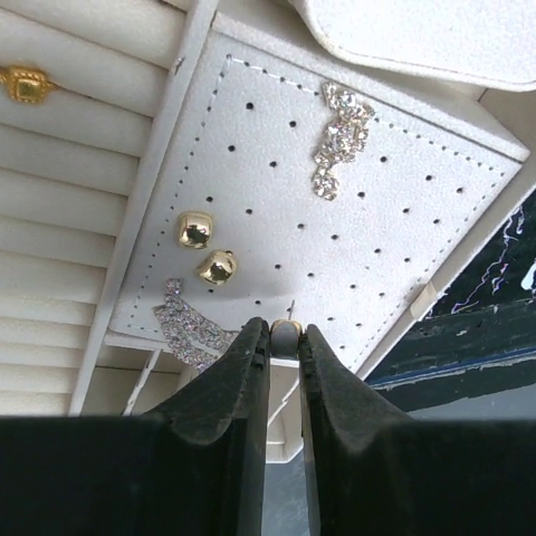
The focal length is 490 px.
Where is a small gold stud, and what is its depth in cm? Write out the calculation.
Location: (216, 270)
Edges: (206, 281), (232, 253)
Size in the image = √((232 − 206)² + (281 − 253)²) = 38 px
Real size ≈ 1.2 cm
Distance from the camera = focal length × real size ÷ size in the image = 490 × 1.2 ÷ 38 = 15.5 cm
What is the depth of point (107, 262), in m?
0.147
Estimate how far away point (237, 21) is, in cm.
10.1
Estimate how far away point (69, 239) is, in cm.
13.9
